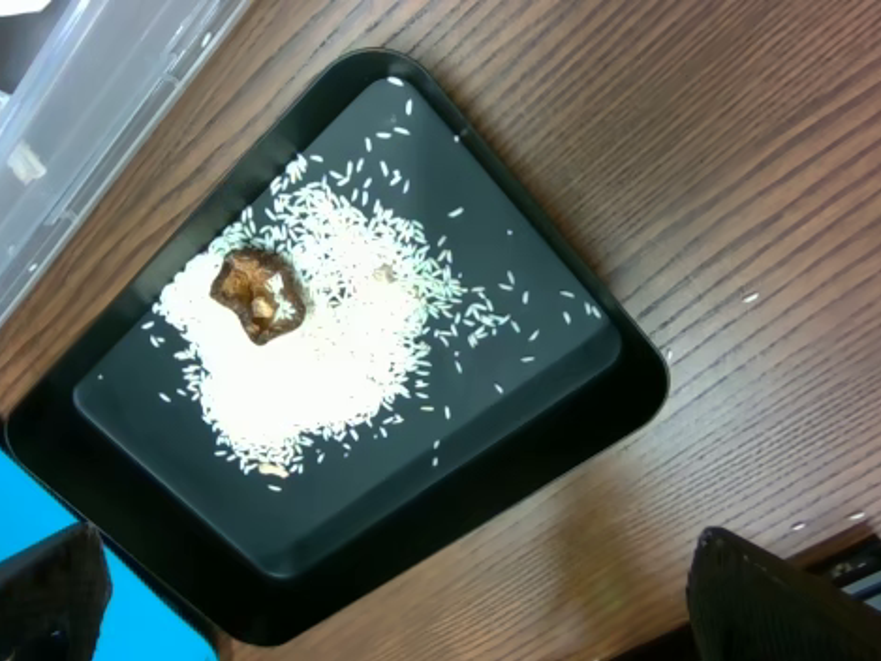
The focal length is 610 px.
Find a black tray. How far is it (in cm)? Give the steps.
Position in the image: (570, 451)
Edges: (182, 228), (487, 520)
Size in pixels = √((487 − 182)² + (520 − 228)²) = 422 px
Real size ≈ 19.8 cm
Depth = focal length × real size / size in pixels = 610 × 19.8 / 422 = 28.6 cm
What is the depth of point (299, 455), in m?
0.326
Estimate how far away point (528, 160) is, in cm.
25.5
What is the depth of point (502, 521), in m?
0.331
